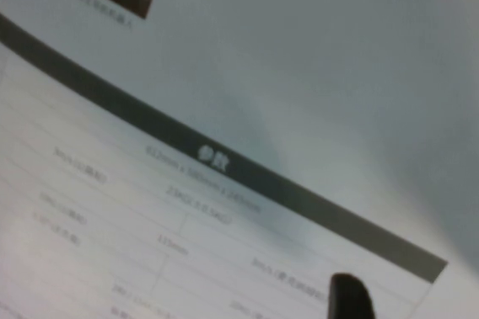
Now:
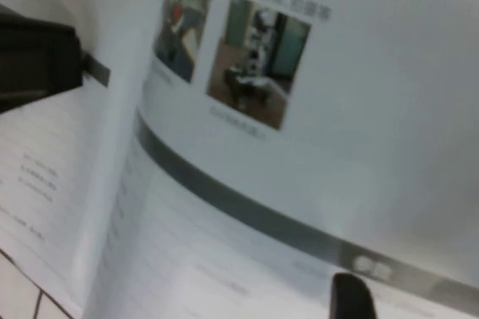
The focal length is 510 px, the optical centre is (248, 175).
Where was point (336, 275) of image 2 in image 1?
on the gripper
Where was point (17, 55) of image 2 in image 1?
out of view
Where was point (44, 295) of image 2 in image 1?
out of view
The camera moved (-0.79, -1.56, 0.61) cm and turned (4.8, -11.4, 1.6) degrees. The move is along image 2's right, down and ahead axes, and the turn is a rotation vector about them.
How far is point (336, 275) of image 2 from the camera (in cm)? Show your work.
Match in image 1: it moves with the camera, so can't triangulate
Depth by eye ≈ 11.3 cm
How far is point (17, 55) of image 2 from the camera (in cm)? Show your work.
Match in image 1: out of view, so can't triangulate
Depth by eye ≈ 15.8 cm
